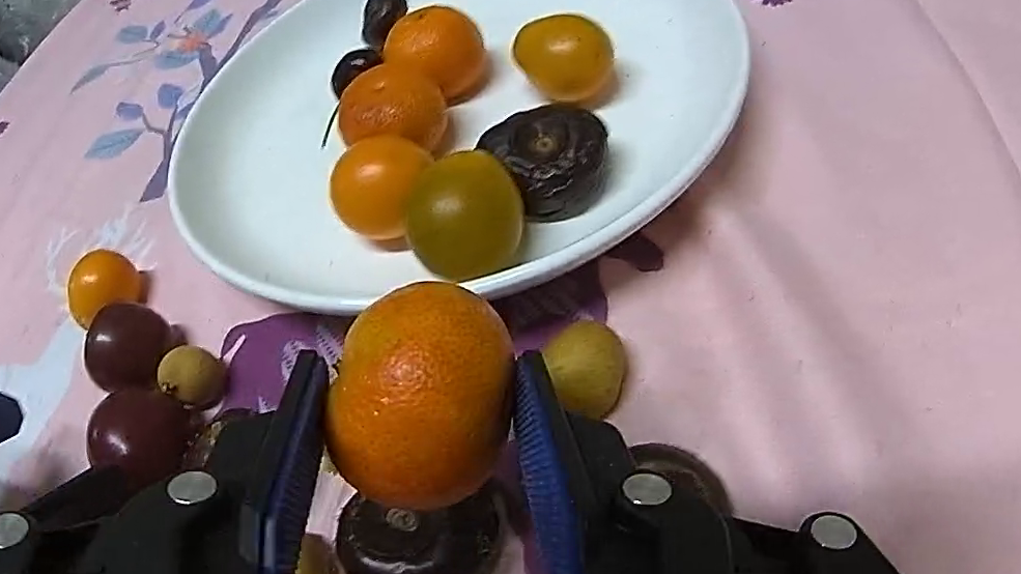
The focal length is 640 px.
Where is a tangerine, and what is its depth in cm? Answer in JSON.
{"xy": [420, 392], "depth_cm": 10.3}
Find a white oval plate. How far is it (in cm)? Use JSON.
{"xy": [253, 168], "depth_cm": 29.8}
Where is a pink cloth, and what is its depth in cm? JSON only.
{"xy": [898, 313], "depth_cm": 15.0}
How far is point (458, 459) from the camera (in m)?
0.10
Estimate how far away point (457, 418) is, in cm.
10.2
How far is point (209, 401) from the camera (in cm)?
21.4
